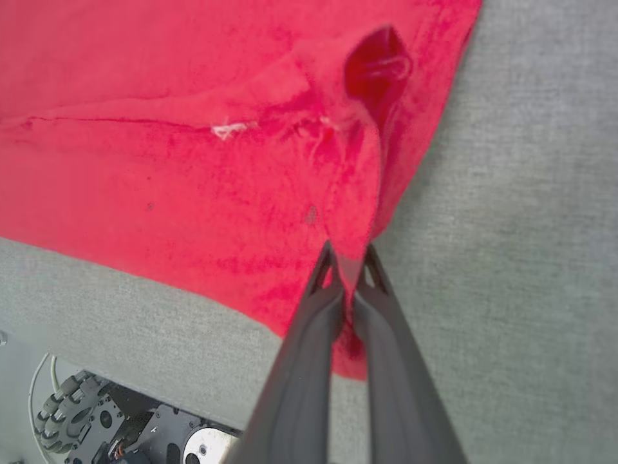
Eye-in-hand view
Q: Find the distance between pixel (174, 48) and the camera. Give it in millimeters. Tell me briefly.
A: Pixel (174, 48) appears at a camera distance of 155 mm.
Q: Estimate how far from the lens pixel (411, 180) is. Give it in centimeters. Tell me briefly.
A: Pixel (411, 180) has a depth from the camera of 11.7 cm.
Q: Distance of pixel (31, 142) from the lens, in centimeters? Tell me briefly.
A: The distance from the camera to pixel (31, 142) is 18.9 cm.
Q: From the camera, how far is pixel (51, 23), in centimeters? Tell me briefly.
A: From the viewpoint of this photo, pixel (51, 23) is 19.0 cm away.
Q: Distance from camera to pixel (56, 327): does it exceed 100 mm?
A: yep
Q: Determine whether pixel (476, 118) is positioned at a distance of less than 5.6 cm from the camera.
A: nope
